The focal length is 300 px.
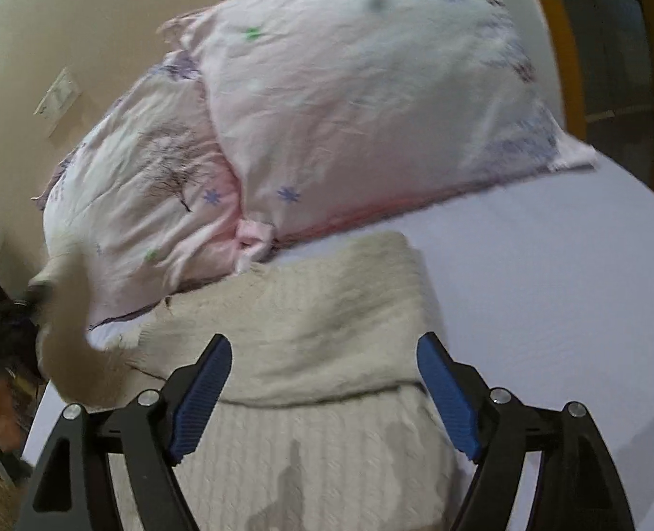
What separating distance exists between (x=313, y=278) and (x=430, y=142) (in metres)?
0.19

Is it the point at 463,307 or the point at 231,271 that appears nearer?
the point at 463,307

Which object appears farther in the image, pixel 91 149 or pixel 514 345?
pixel 91 149

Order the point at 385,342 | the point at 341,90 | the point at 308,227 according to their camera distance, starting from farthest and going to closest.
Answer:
the point at 308,227 > the point at 341,90 > the point at 385,342

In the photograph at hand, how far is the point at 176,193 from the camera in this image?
35.8cm

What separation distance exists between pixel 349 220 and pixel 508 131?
21.5 cm

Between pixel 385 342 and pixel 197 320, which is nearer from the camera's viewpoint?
pixel 385 342

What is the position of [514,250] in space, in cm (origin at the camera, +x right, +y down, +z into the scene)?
(16.8, -1.3, 22.6)

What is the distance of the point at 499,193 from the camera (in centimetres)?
28.4

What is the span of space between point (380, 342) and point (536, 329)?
0.391 feet

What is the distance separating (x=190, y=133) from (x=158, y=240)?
0.518ft

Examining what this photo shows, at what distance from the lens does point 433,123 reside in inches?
10.11

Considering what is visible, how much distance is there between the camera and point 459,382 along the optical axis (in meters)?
0.08

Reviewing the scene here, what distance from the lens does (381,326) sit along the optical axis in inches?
8.73

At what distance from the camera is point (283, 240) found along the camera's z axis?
14.89 inches

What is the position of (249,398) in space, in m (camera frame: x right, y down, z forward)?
(-0.068, 0.116, 0.234)

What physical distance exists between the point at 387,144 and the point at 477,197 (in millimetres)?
118

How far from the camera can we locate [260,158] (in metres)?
0.31

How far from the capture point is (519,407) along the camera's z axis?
64 mm

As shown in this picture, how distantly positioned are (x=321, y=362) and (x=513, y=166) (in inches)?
11.55

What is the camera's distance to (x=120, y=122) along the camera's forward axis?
32.2cm

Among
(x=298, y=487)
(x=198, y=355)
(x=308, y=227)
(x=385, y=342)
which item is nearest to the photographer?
(x=298, y=487)

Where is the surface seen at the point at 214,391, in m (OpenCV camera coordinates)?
(-0.040, 0.044, 0.092)
